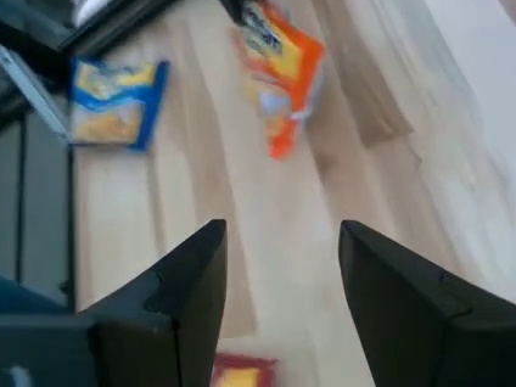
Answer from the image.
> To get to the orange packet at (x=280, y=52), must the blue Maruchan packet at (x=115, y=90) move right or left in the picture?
right
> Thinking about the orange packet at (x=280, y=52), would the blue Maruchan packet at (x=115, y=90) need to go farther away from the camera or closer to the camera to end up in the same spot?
closer
